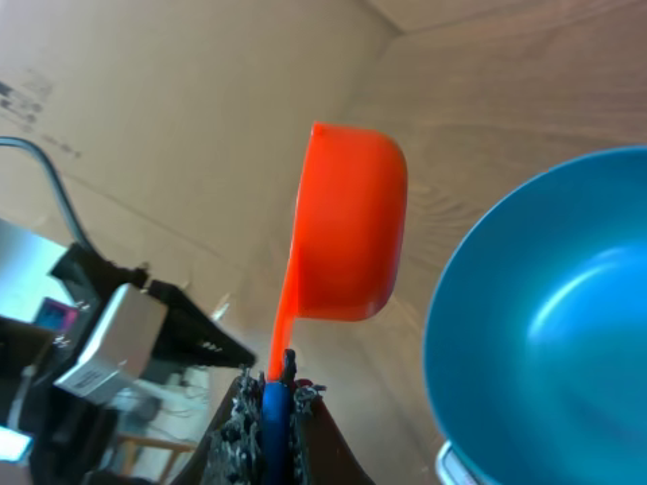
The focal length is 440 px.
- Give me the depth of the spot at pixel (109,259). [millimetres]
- Depth: 926 millimetres.
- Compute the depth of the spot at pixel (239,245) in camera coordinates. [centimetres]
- About 100.4 centimetres from the camera.
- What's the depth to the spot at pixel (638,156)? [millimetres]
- About 212 millimetres.
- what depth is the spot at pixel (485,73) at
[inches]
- Roughly 21.6 inches.
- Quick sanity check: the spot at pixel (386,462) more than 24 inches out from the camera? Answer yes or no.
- No.
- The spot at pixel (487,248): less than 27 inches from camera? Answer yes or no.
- Yes.
